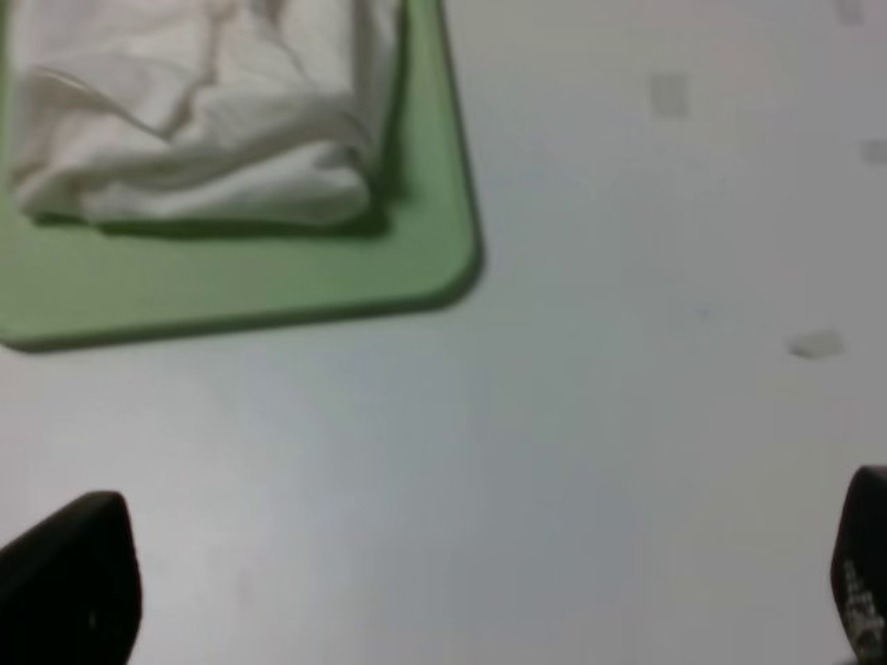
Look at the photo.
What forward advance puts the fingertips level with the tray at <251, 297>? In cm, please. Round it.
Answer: Roughly 30 cm.
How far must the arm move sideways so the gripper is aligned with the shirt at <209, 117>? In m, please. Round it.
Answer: Left by 0.11 m.
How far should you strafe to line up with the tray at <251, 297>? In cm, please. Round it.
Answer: Left by 10 cm.
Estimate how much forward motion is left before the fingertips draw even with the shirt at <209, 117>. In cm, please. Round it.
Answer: Roughly 30 cm.
